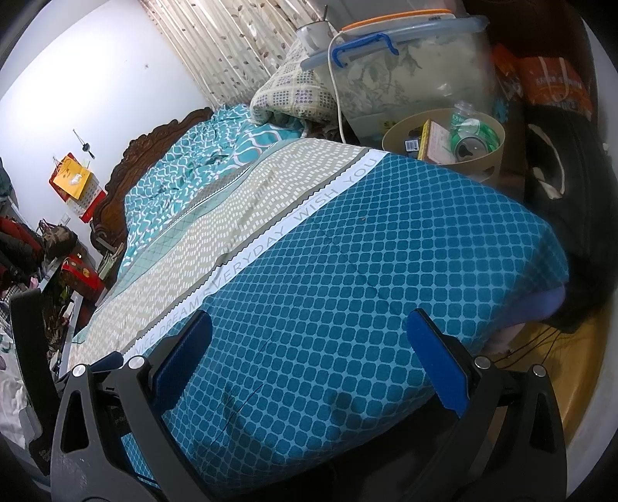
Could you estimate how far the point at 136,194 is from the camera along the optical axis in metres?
1.670

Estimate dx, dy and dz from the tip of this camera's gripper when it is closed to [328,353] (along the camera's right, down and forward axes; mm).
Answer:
(14, 44, 42)

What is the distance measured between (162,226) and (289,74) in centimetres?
73.6

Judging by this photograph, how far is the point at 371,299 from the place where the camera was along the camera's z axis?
0.186m

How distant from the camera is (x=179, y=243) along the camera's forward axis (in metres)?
0.506

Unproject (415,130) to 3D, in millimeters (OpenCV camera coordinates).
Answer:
(211, -237, 399)

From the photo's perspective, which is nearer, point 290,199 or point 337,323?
point 337,323

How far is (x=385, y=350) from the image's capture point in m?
0.151

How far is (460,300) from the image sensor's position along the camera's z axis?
144mm

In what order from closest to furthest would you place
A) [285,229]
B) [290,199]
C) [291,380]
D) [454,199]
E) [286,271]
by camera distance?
[291,380], [454,199], [286,271], [285,229], [290,199]

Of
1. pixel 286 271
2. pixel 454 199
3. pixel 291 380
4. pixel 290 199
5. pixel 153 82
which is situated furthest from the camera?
pixel 153 82

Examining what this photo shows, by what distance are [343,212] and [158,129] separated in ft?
7.963

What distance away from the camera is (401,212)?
230 millimetres

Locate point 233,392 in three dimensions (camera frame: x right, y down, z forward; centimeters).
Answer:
(-6.9, 13.0, 18.3)

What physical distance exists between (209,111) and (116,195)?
128.0cm

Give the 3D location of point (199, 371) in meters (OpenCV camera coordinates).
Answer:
(-0.120, 0.134, 0.217)

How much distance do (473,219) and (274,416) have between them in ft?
0.777

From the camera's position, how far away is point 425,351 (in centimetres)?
8.8

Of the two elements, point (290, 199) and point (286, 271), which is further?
point (290, 199)

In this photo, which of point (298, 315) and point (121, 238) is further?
point (121, 238)

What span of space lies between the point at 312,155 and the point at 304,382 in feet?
1.397

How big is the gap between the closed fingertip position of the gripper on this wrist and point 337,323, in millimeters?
66

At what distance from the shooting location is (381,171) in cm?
29.3

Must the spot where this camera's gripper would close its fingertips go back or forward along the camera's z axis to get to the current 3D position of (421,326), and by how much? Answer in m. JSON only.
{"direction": "back", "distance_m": 0.036}

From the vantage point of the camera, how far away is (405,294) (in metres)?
0.173

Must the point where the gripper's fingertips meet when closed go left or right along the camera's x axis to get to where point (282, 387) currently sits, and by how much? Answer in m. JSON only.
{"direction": "left", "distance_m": 0.022}

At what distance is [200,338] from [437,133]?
1.304 ft
